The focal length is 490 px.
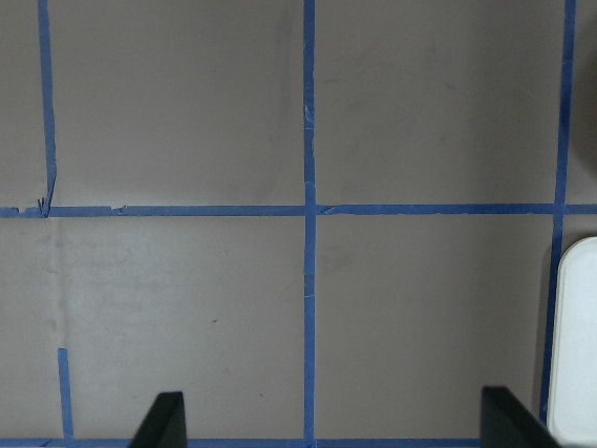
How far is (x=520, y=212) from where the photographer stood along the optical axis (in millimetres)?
467

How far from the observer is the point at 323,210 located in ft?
1.53

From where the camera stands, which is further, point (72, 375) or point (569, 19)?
point (72, 375)

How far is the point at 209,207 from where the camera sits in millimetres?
465

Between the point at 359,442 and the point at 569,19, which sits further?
the point at 359,442

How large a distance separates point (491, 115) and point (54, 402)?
1.680 feet

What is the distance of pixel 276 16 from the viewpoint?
1.449ft

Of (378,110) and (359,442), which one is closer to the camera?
(378,110)

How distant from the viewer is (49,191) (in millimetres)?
462

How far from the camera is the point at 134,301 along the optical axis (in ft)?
1.56

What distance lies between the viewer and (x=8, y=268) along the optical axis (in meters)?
0.47

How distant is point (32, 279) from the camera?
18.63 inches

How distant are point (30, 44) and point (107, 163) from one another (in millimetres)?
126

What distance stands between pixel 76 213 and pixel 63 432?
22.7cm

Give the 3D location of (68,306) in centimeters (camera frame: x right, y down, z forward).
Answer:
(-22.6, 8.2, 47.7)

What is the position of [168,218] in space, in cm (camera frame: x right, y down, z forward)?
(-12.5, -0.5, 46.6)

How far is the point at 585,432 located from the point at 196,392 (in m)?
0.40

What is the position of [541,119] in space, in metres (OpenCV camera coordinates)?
(0.226, -0.098, 0.455)

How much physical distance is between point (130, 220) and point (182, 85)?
13.7 centimetres

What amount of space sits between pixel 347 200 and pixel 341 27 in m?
0.16

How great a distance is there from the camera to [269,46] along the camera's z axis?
0.45 meters
